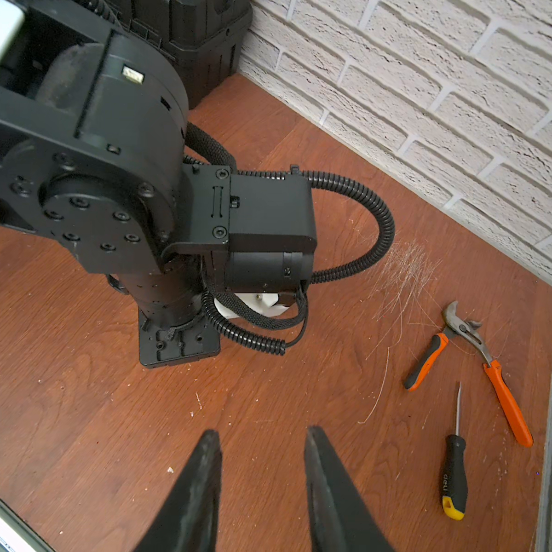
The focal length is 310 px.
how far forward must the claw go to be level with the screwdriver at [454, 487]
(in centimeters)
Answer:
About 16.7 cm.
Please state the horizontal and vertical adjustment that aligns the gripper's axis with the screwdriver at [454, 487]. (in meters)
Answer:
0.226 m to the right / 0.299 m down.
